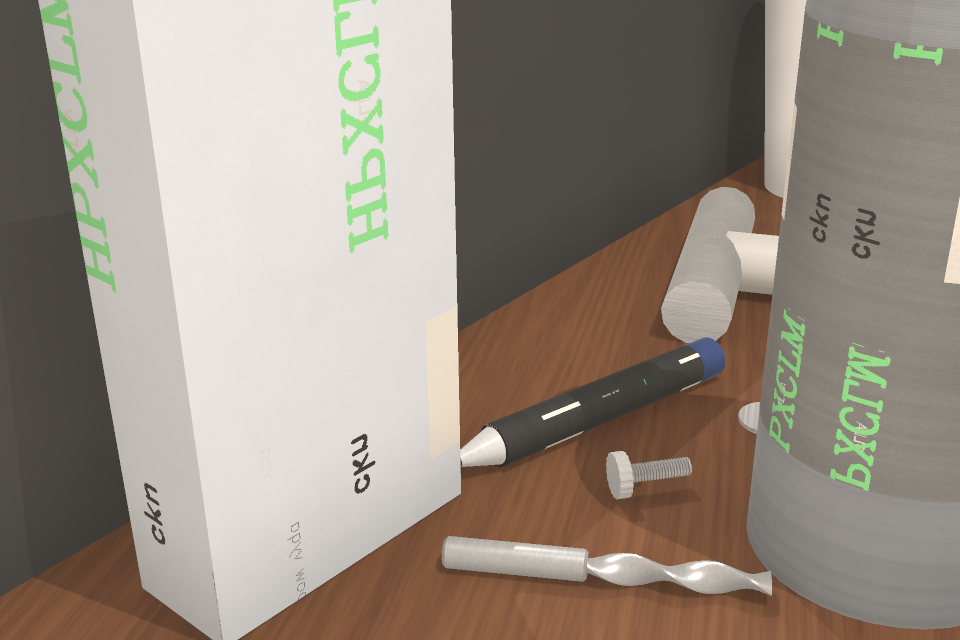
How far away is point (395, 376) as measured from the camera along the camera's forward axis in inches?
12.29

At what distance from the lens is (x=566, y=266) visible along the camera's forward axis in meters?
0.507

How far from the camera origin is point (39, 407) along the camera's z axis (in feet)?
1.003

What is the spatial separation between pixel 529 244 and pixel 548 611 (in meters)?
0.206

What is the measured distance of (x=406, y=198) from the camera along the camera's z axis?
295mm

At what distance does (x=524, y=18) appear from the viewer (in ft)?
1.421

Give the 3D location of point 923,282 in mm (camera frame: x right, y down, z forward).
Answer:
(100, -8, 256)

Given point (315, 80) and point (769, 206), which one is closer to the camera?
point (315, 80)

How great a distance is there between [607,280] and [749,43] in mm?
183

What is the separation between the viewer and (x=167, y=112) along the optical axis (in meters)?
0.233

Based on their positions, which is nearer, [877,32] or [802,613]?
[877,32]

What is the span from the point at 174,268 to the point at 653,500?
6.75 inches

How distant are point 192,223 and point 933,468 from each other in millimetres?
183

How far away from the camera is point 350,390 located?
300 millimetres

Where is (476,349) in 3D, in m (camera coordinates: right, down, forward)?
(-0.001, 0.011, 0.440)

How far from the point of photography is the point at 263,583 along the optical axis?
0.296 m

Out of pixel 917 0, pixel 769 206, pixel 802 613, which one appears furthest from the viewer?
pixel 769 206

